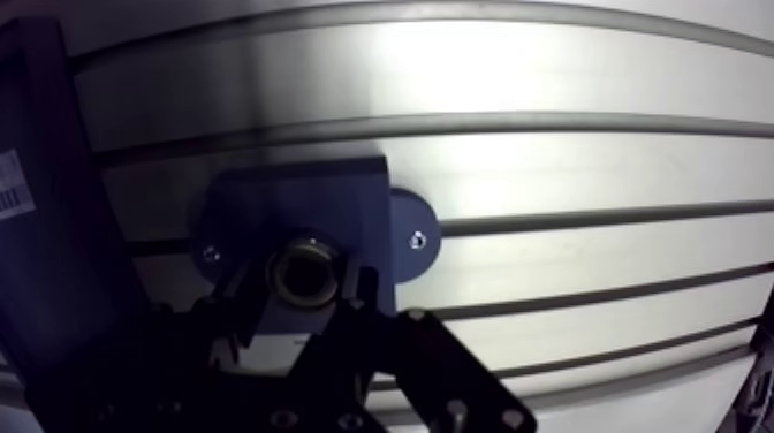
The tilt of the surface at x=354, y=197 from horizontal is 1 deg.
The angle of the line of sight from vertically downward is 24 deg.
